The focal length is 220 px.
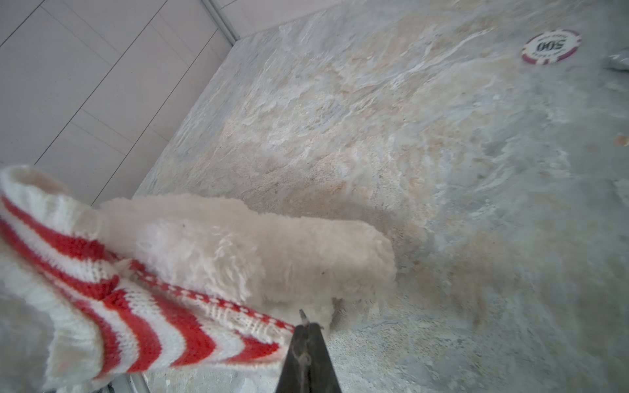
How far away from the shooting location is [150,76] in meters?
0.609

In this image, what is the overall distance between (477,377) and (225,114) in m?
0.566

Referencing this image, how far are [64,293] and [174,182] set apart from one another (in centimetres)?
43.4

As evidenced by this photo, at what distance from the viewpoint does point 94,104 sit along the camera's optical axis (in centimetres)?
54.2

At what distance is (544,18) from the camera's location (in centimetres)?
23.5

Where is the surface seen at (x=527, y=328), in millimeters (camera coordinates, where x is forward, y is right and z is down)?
(149, 153, 74)

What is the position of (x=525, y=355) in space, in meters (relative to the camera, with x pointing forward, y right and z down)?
(0.145, 0.147, 0.088)

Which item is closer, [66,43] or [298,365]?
[298,365]

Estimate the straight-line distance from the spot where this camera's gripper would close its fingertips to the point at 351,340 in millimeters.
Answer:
126

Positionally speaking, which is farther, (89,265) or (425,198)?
(425,198)

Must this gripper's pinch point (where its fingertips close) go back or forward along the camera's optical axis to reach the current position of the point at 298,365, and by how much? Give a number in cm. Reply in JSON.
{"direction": "back", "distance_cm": 2.4}

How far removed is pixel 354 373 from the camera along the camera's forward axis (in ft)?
0.611

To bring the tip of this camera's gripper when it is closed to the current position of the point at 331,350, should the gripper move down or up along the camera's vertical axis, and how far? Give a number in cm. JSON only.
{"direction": "down", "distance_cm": 6.8}

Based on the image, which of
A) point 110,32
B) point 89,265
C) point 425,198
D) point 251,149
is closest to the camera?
point 89,265

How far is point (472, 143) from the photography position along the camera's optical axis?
0.217 m

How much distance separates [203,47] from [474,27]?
712mm

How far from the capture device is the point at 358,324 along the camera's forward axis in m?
0.199

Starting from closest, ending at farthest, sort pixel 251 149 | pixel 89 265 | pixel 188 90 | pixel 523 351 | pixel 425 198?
pixel 89 265 → pixel 523 351 → pixel 425 198 → pixel 251 149 → pixel 188 90

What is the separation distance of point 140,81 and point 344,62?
0.561 meters

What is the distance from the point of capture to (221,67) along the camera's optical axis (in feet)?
2.158

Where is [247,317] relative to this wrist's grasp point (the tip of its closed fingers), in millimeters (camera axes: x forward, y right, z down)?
(26, -29, 3)

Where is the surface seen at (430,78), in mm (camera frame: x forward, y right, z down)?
(274, 158, -154)

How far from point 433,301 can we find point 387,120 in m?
0.202

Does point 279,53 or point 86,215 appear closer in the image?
point 86,215

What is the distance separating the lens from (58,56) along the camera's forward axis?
486mm

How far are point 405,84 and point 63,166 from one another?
2.440 ft

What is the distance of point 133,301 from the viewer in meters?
0.111
